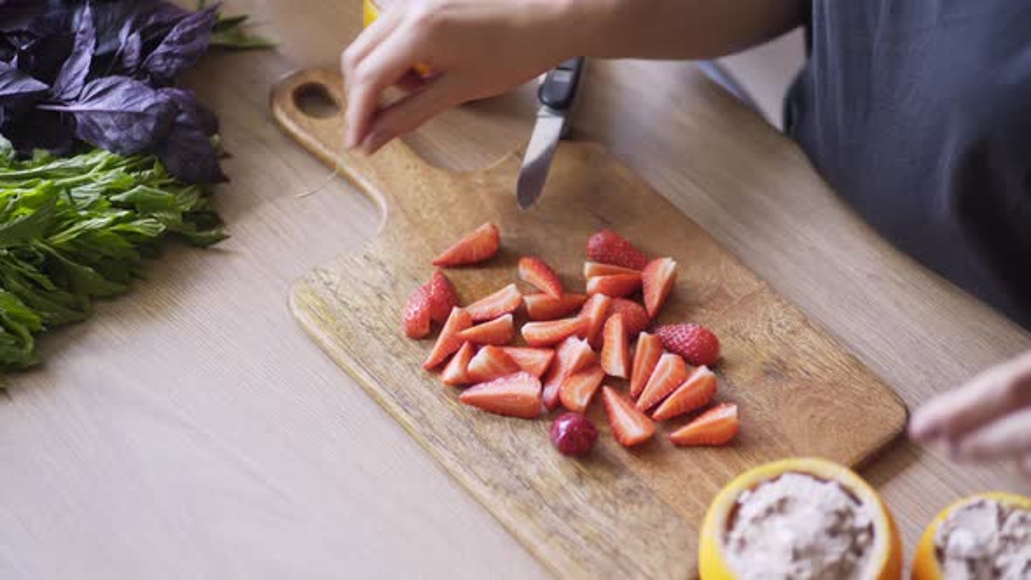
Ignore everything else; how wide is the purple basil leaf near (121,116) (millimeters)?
39 millimeters or so.
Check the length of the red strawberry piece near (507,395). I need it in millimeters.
Around 38 millimeters long.
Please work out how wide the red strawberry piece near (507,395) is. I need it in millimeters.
Best guess: 18 millimeters.
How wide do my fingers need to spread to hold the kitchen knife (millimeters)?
About 17 millimeters.
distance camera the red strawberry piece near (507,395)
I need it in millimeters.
The red strawberry piece near (507,395) sits about 819 millimeters away.
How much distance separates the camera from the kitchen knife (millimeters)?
About 936 millimeters.
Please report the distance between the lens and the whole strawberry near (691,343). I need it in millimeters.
Estimated at 842 millimeters.
